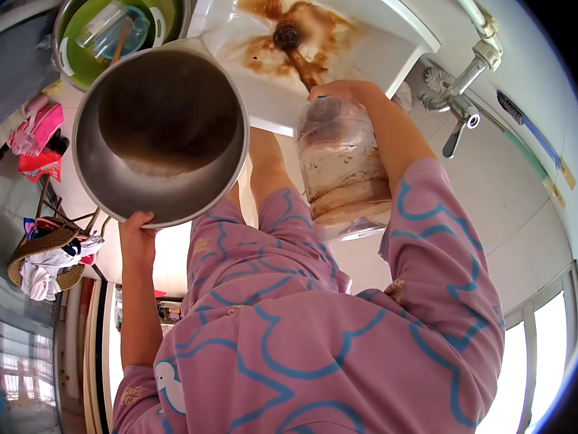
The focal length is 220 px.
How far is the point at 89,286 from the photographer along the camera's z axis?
6.063 ft

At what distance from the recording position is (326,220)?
47.6 cm

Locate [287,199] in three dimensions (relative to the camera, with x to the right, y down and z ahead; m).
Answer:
(-0.003, -0.043, 0.565)

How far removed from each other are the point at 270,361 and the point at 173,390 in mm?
95

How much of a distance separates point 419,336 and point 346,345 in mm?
62

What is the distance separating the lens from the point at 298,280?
1.003 feet

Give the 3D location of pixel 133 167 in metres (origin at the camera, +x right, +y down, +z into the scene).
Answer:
(-0.285, -0.096, 0.331)

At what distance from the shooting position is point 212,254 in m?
0.448

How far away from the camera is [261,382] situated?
0.450 feet

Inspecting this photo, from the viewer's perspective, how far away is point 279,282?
0.290 meters

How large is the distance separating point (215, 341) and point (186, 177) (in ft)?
0.982

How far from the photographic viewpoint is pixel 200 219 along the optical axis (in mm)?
525

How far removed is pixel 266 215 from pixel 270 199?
4.4cm

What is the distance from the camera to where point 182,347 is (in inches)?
6.88

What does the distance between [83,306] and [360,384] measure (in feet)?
10.098

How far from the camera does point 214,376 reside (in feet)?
0.467

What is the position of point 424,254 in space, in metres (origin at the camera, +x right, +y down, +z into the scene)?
(0.133, 0.034, 0.183)
